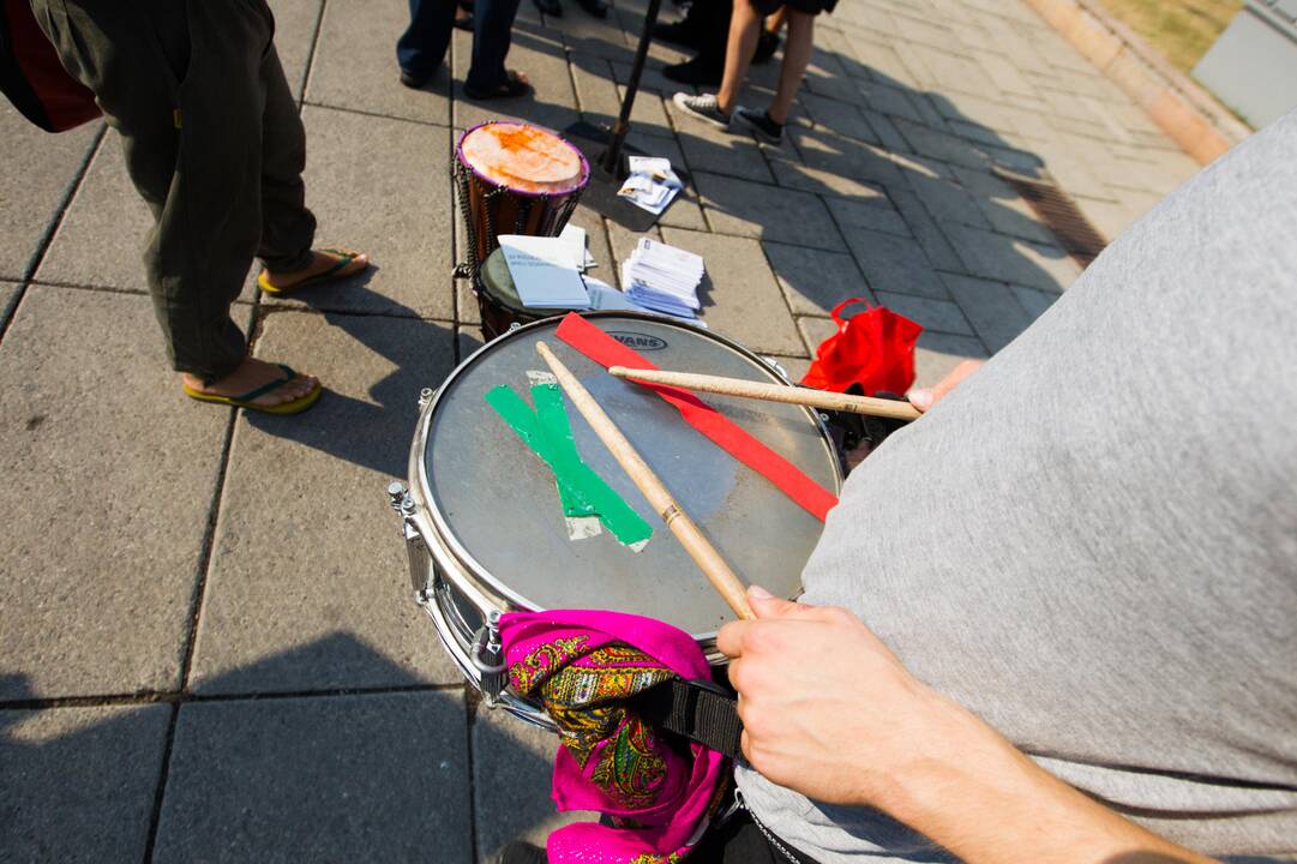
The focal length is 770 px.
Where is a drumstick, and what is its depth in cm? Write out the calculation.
Position in the image: (774, 393)
Edge pixels: (611, 369), (919, 413)
Span in the image = √((919 − 611)² + (413 − 369)²) = 311 px
Real span ≈ 31.1 cm
Depth = focal length × real span ÷ span in the image = 770 × 31.1 ÷ 311 = 77.0 cm
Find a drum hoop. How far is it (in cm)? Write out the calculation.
Position in the image: (445, 528)
Edge pixels: (418, 501), (815, 412)
Span in the image = √((815 − 418)² + (501 − 412)²) = 407 px
Real span ≈ 35.0 cm
Depth = focal length × real span ÷ span in the image = 770 × 35.0 ÷ 407 = 66.2 cm
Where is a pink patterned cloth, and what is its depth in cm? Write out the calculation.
Position in the image: (613, 732)
Edge pixels: (570, 610), (662, 862)
Span in the image = √((662 − 570)² + (862 − 610)²) = 268 px
Real span ≈ 20.9 cm
Depth = focal length × real span ÷ span in the image = 770 × 20.9 ÷ 268 = 60.0 cm
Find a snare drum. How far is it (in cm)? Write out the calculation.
Position in the image: (522, 511)
Edge pixels: (404, 534), (833, 449)
Span in the image = √((833 − 404)² + (534 − 449)²) = 437 px
Real span ≈ 40.7 cm
Depth = focal length × real span ÷ span in the image = 770 × 40.7 ÷ 437 = 71.7 cm
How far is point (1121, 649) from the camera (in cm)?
42.8
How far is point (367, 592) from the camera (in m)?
0.969
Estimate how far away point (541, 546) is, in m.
0.674
